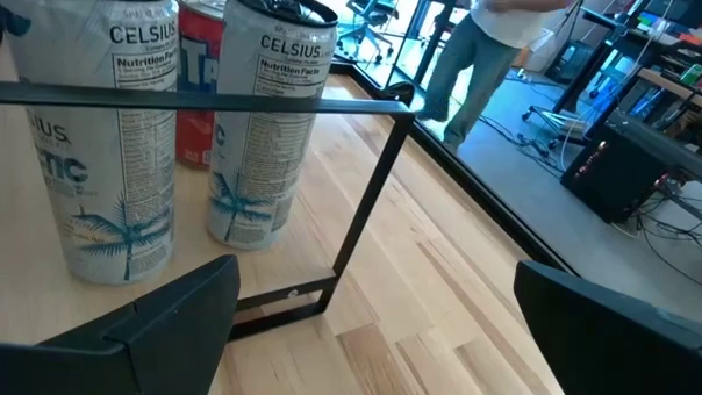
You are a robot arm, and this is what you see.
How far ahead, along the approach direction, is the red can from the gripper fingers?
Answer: 18.3 cm.
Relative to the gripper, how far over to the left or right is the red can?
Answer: Left: 11.8 cm.
